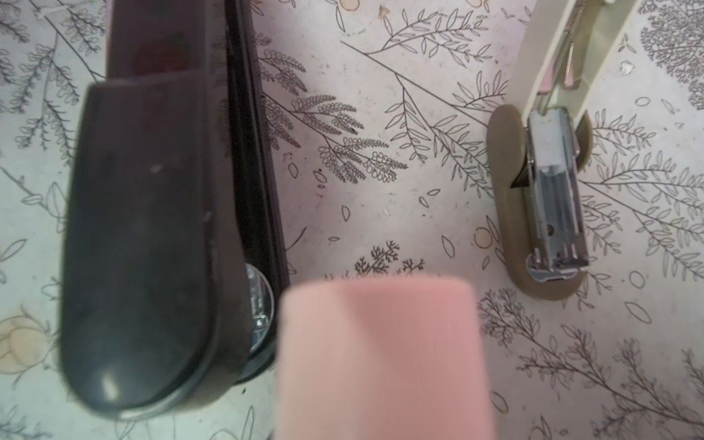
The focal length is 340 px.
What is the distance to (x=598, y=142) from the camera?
5.33 inches

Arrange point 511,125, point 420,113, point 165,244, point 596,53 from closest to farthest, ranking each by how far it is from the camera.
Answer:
point 165,244 < point 596,53 < point 511,125 < point 420,113

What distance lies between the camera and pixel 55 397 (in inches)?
4.73

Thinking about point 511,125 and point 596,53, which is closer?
point 596,53

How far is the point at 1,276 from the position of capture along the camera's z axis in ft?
0.41

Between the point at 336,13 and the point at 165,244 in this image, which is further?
the point at 336,13

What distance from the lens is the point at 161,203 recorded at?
6.8cm

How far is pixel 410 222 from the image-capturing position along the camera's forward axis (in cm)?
12.9

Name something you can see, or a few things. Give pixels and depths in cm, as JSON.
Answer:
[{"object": "tiny beige stapler", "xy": [553, 199], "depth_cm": 11.1}]

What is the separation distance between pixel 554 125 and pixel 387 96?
2.45 inches

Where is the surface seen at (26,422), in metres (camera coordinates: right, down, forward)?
(-0.097, 0.056, 0.119)

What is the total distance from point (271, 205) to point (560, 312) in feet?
0.36

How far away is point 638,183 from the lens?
5.25 inches

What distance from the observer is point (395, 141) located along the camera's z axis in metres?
0.13

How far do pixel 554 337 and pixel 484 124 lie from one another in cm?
8.0

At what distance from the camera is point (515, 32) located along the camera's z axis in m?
0.14

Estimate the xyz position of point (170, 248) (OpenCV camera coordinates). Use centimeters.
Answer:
(-3.2, 0.4, 6.6)

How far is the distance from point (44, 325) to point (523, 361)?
0.16 m
